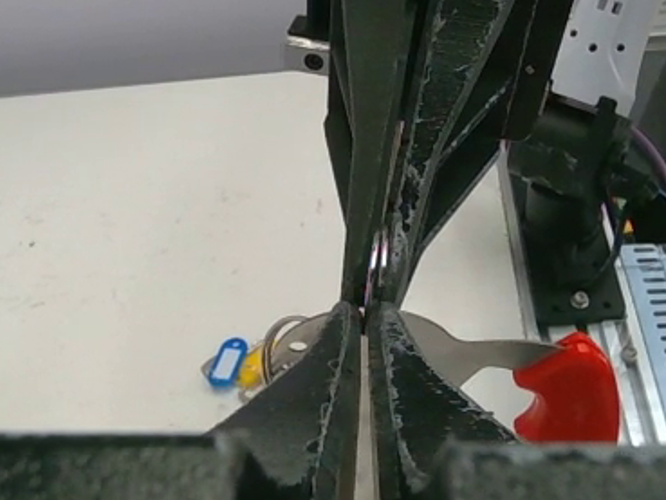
point column 410, row 201/point column 529, row 92 closer to camera ... point column 410, row 201
point column 76, row 136/point column 475, row 300 closer to camera ... point column 475, row 300
point column 277, row 89/point column 73, row 275 closer to camera ... point column 73, row 275
